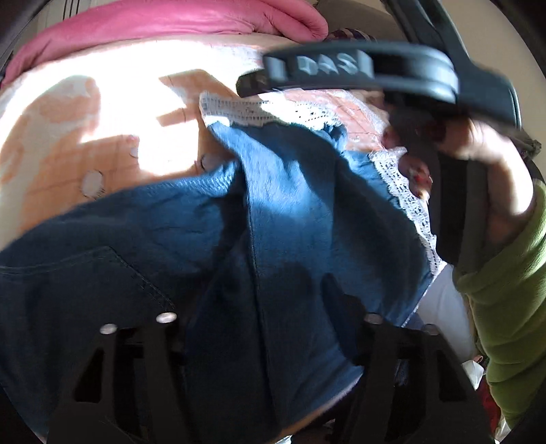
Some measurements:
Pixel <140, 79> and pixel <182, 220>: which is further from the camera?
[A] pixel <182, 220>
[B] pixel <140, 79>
B
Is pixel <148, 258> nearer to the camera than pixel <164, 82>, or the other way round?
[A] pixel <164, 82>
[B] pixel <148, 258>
B
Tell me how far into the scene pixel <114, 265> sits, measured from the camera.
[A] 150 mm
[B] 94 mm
B
